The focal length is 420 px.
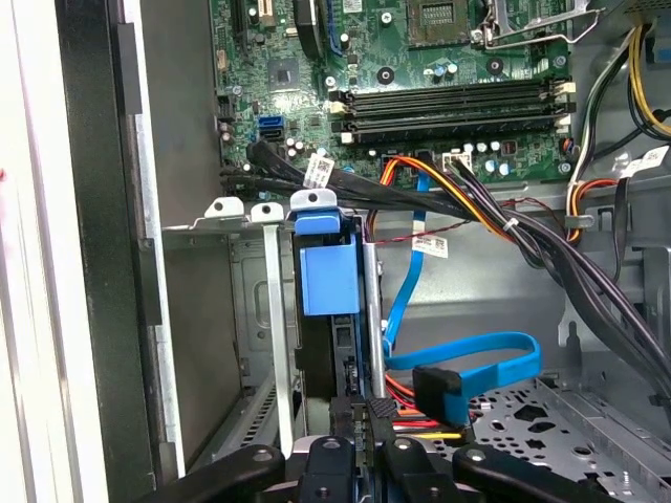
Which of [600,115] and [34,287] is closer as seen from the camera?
[600,115]

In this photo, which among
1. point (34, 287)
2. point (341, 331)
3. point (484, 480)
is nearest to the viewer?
point (484, 480)

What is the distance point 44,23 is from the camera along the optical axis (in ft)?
1.058

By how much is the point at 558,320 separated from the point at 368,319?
0.687ft

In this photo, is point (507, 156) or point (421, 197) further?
point (507, 156)

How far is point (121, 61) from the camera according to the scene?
14.6cm

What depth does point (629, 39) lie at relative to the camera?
271 mm

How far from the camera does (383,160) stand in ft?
0.910

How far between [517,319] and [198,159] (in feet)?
0.827

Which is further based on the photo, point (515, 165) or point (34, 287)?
point (34, 287)

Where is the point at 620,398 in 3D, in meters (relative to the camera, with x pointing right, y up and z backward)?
(0.179, -0.088, -0.257)

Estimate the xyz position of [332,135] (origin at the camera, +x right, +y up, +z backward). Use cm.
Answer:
(-0.1, 8.6, -29.4)

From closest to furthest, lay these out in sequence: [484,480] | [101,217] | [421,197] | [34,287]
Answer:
[484,480] < [101,217] < [421,197] < [34,287]

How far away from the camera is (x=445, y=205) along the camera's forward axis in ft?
0.798

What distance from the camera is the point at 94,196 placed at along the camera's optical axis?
14.4 centimetres

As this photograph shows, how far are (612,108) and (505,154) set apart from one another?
87 millimetres

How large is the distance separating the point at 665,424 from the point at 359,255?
0.199m

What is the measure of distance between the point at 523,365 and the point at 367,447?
0.250 feet

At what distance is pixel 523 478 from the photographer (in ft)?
0.320

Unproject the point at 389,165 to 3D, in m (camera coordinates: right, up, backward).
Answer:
(0.035, 0.059, -0.263)

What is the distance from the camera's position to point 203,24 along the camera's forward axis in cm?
28.4

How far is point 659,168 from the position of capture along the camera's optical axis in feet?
0.676

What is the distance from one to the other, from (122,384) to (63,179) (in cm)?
25.3
